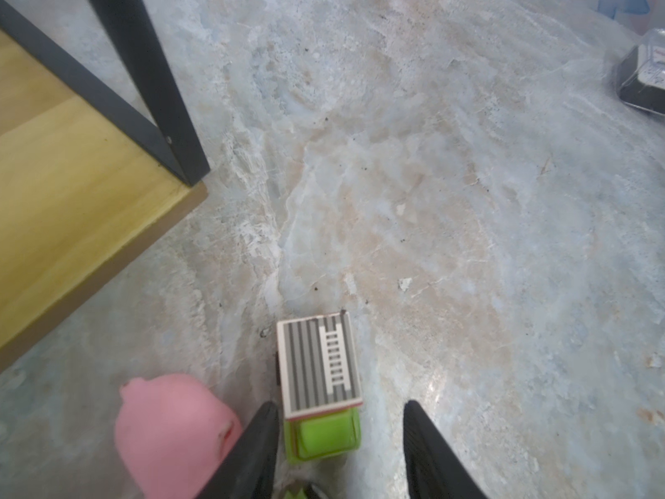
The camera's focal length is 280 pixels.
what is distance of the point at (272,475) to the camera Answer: around 84 mm
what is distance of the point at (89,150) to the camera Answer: around 137 mm
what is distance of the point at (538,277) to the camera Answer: around 163 mm
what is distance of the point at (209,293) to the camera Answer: around 132 mm
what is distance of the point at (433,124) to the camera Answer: around 195 mm
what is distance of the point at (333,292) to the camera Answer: around 141 mm
